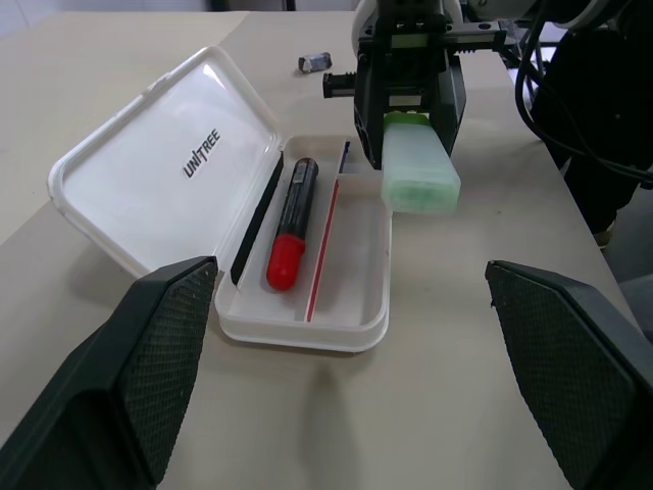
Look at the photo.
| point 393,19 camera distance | 189 millimetres. |
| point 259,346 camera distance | 190 millimetres. |
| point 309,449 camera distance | 154 millimetres. |
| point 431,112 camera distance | 192 millimetres. |
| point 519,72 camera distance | 294 millimetres. |
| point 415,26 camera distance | 189 millimetres. |
